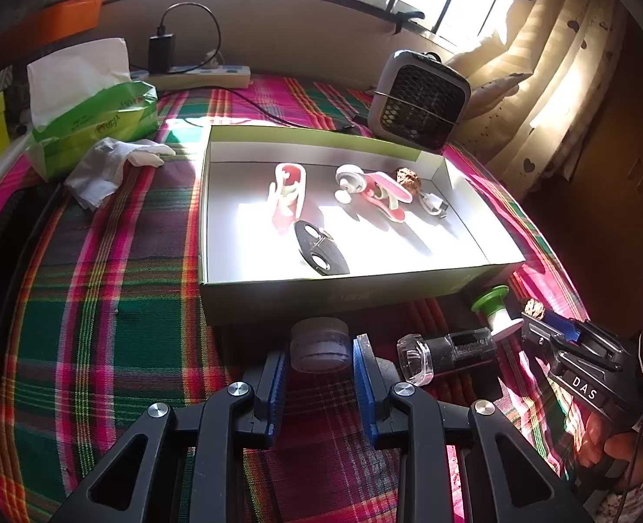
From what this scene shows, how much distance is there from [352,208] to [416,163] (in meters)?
0.111

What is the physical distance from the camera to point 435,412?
2.57 inches

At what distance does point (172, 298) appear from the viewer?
0.402 feet

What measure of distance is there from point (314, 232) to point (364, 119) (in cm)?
28.0

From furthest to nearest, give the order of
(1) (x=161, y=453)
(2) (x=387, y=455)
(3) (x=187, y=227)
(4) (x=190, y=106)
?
(4) (x=190, y=106)
(3) (x=187, y=227)
(2) (x=387, y=455)
(1) (x=161, y=453)

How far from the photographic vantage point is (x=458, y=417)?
0.213ft

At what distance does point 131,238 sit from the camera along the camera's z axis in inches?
5.33

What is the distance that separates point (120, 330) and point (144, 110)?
0.200m

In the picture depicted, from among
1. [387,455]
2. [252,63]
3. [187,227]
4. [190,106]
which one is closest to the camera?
[387,455]

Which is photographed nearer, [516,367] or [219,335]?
[219,335]

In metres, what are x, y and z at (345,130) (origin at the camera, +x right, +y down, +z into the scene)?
(0.031, -0.165, 0.309)

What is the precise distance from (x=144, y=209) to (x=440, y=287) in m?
0.201

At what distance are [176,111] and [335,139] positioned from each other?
8.03 inches

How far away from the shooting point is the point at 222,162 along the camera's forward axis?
0.653 ft

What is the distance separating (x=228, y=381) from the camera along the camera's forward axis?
107 millimetres

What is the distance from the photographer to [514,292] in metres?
0.208

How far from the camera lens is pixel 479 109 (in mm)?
484

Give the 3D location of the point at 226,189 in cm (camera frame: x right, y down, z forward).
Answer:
(-6.8, -5.2, 18.0)

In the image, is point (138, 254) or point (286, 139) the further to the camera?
point (286, 139)

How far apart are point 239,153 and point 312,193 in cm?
7.0

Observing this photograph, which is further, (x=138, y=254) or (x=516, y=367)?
(x=516, y=367)

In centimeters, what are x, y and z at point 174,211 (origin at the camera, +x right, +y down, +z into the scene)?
(-9.8, -3.4, 15.8)

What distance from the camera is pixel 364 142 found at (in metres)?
0.223
